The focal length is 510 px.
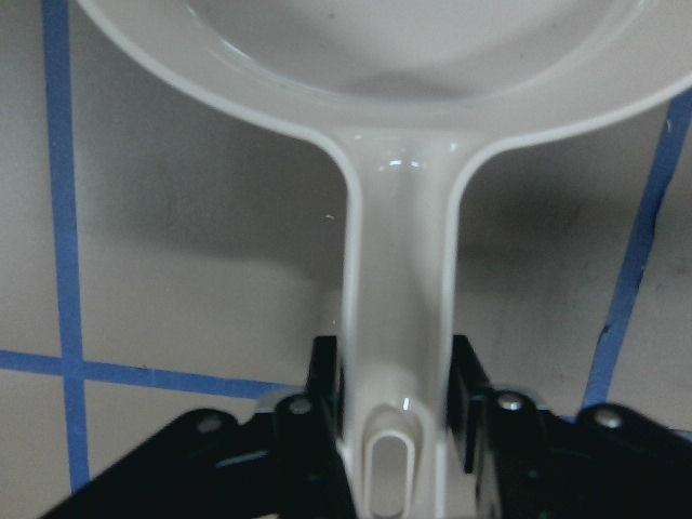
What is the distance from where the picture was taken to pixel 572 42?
181mm

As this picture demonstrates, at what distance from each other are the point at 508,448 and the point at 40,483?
0.249 metres

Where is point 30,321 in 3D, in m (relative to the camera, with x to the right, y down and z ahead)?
(-0.143, 0.028, 0.222)

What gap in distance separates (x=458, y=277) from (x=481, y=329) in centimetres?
2.6

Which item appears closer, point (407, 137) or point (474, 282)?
point (407, 137)

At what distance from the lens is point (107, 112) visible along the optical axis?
19.7 centimetres

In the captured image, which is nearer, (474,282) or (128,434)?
(474,282)

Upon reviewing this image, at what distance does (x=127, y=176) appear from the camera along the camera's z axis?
20.4 cm

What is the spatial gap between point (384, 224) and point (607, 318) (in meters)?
0.123

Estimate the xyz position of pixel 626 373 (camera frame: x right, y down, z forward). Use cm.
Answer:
(12.1, 5.2, 22.5)

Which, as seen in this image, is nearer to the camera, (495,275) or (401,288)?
(401,288)

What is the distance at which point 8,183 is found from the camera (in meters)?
0.205

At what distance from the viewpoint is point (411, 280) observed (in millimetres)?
155

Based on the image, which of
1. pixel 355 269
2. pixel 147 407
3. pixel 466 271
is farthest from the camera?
pixel 147 407

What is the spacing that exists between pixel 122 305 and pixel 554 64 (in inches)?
7.83

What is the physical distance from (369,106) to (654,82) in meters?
0.092

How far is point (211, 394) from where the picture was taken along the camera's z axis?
0.758 ft

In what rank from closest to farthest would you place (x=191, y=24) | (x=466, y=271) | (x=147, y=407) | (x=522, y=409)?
(x=522, y=409), (x=191, y=24), (x=466, y=271), (x=147, y=407)

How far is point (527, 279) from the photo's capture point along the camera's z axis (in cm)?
21.3

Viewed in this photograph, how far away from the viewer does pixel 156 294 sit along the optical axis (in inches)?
8.57

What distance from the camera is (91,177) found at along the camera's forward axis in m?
0.204

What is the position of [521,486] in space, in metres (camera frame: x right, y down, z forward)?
(0.028, 0.039, 0.085)

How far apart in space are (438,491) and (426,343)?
0.149 ft
